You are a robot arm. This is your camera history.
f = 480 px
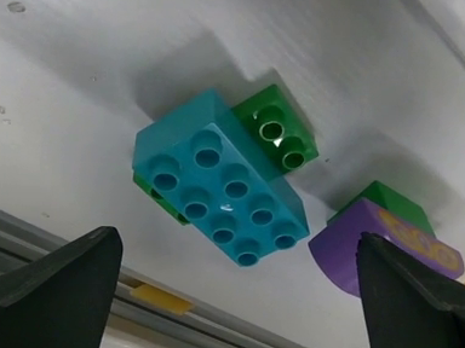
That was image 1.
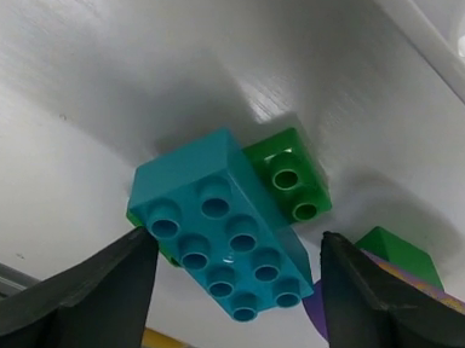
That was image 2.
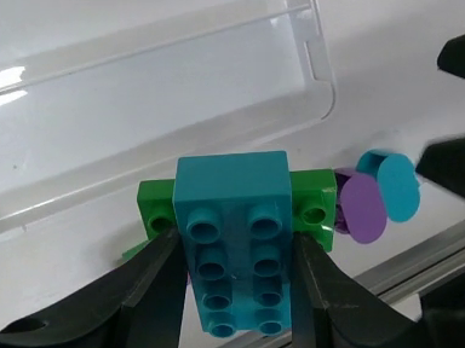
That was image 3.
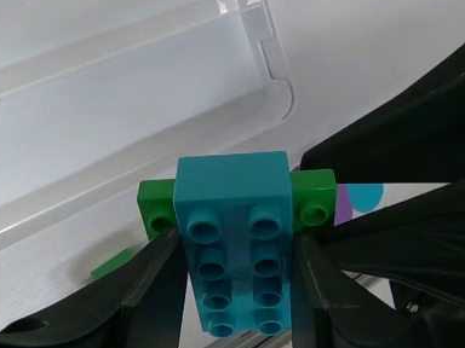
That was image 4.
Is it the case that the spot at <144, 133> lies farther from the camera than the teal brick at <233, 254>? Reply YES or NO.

YES

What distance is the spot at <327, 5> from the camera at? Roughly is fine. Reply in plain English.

About 398 millimetres.

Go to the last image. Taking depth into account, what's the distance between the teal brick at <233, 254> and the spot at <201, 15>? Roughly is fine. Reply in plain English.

That's roughly 252 millimetres.

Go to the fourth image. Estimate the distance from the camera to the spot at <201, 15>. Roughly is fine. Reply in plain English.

It's about 349 millimetres away.

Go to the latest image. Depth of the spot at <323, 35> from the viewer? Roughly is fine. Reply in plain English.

About 401 millimetres.

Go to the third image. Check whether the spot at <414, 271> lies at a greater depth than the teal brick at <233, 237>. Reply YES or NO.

YES

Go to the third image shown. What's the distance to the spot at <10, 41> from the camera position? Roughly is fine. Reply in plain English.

305 millimetres.

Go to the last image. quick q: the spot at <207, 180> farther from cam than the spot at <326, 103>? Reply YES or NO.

NO

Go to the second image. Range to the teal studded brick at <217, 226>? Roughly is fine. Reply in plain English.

Roughly 135 millimetres from the viewpoint.

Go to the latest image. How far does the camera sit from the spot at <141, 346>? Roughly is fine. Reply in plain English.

The depth is 91 millimetres.

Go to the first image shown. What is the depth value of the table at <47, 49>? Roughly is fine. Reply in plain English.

Its depth is about 154 millimetres.

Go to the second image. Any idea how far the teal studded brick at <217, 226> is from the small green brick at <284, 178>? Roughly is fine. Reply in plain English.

I get 29 millimetres.

